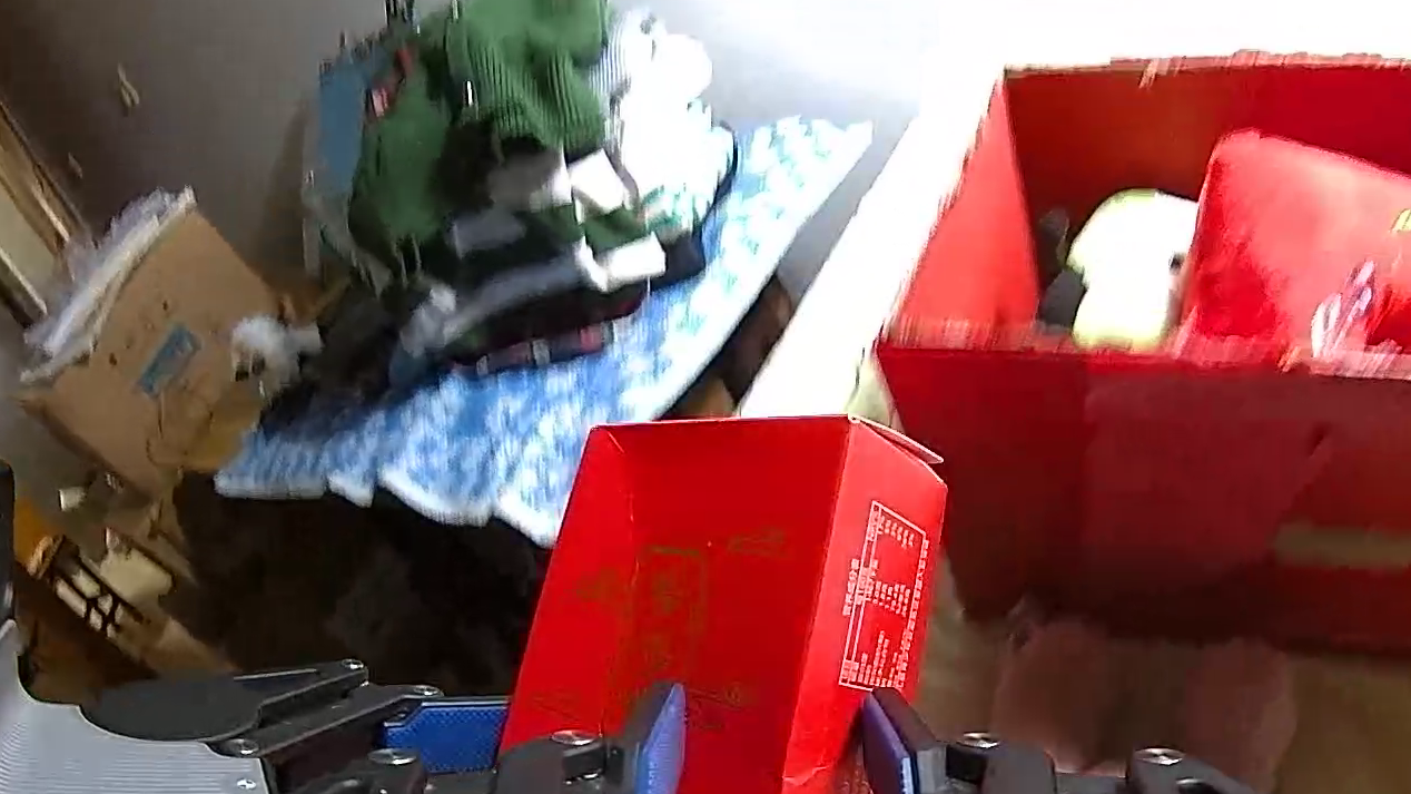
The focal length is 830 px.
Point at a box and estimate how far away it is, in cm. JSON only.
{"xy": [755, 565], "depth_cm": 14.6}
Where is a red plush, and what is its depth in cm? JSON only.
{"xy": [1318, 248], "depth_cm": 22.3}
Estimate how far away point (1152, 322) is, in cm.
27.7
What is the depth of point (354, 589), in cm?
118.0
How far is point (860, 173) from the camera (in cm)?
76.5
